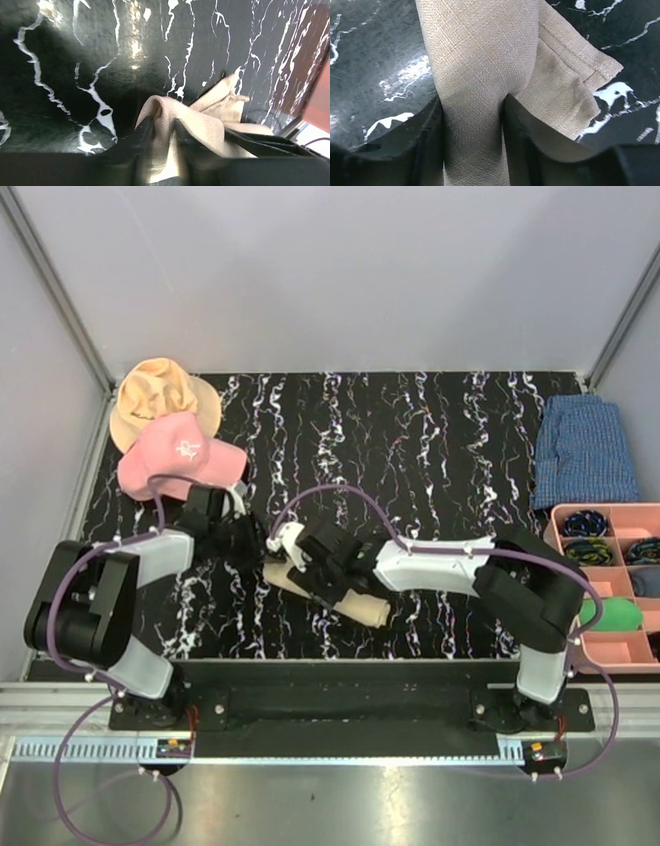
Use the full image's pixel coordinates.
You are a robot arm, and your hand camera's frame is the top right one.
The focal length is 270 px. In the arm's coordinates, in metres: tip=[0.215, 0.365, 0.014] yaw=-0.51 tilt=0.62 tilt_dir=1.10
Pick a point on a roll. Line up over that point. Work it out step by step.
Roll: at (476, 28)
Going straight down, the gripper lands at: (475, 100)
Error right in the image ≈ 0.002 m
Error up in the image ≈ 0.043 m
Image right, in the arm's axes = (cos(yaw), sin(yaw)) = (cos(-0.51), sin(-0.51)) = (0.873, -0.488)
Image up, in the arm's axes = (-sin(yaw), cos(yaw)) = (0.488, 0.873)
Move = error right × image right + error up × image up = 0.002 × (0.873, -0.488) + 0.043 × (0.488, 0.873) = (0.023, 0.037) m
Goal = tip + move = (0.215, 0.365) + (0.023, 0.037) = (0.238, 0.402) m
Length of the move = √(0.023² + 0.037²) = 0.044 m
Lined up before moving (within 0.02 m)? 0.044 ≥ 0.02, so no
